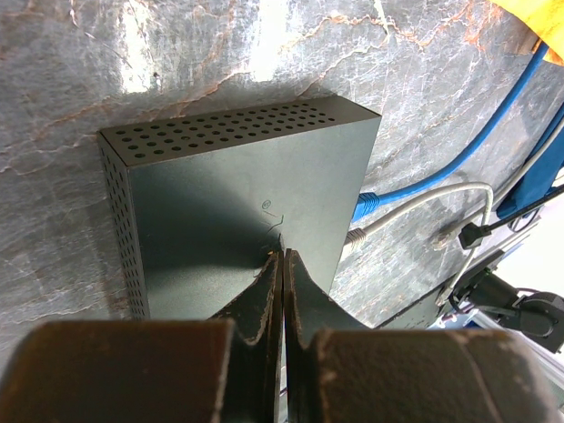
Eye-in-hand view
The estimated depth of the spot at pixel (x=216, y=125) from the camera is 11.4 cm.
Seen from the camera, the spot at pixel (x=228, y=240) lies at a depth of 12.5 cm.
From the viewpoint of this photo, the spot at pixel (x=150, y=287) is 11.2 cm away.
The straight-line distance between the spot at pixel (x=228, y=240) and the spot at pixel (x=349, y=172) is 6.0 cm.
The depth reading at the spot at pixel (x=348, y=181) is 15.3 cm.
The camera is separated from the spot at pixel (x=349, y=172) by 15.0 cm.
